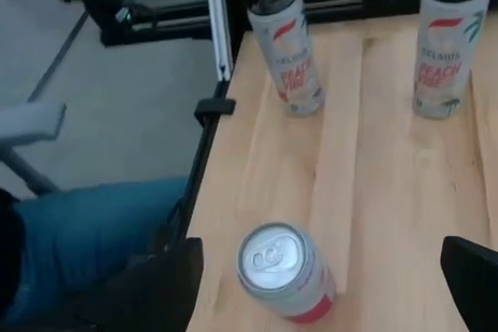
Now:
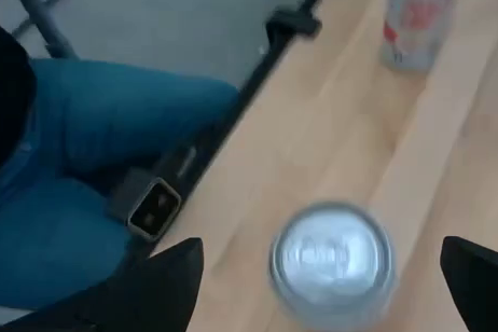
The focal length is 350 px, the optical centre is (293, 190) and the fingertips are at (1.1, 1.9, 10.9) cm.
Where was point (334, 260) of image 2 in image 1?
[275, 259]
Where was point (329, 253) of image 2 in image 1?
[270, 256]
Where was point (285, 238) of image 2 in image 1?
[242, 258]
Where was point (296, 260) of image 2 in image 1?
[253, 267]
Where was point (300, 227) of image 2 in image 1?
[249, 247]
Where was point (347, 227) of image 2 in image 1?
[277, 236]
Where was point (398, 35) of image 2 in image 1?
[287, 94]
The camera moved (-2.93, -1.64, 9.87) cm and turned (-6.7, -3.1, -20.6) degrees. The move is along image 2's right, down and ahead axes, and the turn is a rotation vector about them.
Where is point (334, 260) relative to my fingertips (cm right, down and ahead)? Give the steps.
In image 1: (275, 259)
Lens distortion: small
With the camera's turn undone = (275, 259) rotated by (6.7, 3.1, 20.6) degrees = (278, 211)
Disparity in x = 278 - 334 = -56 px
Pixels from centre = 278 - 293 = -15 px
Depth = (focal length * move right - pixels from centre * move ahead) / disparity = (350 * (-2.93) - (-15) * 9.87) / (-56) = (-1025.5 - (-148.05)) / (-56) = -877.45 / (-56) = 15.7 cm
Right of the camera = (x - centre x) * depth / focal length = (334 - 293) * 15.7 / 350 = 1.8 cm
Down from the camera = (y - centre y) * depth / focal length = (260 - 190) * 15.7 / 350 = 3.1 cm
From the fingertips = (right, down, depth) - fingertips = (1.8, 3.1, 15.7) - (1.1, 1.9, 10.9) = (0.7, 1.2, 4.8) cm
Between the fingers? no
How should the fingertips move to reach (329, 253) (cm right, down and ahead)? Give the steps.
In image 1: (270, 256)
Lens distortion: small
With the camera's turn undone = (270, 256) rotated by (6.7, 3.1, 20.6) degrees = (275, 206)
Disparity in x = 275 - 329 = -54 px
Pixels from centre = 275 - 293 = -18 px
Depth = (focal length * move right - pixels from centre * move ahead) / disparity = (350 * (-2.93) - (-18) * 9.87) / (-54) = (-1025.5 - (-177.66)) / (-54) = -847.84 / (-54) = 15.7 cm
Right of the camera = (x - centre x) * depth / focal length = (329 - 293) * 15.7 / 350 = 1.6 cm
Down from the camera = (y - centre y) * depth / focal length = (253 - 190) * 15.7 / 350 = 2.8 cm
From the fingertips = (right, down, depth) - fingertips = (1.6, 2.8, 15.7) - (1.1, 1.9, 10.9) = (0.5, 0.9, 4.8) cm
Between the fingers? no
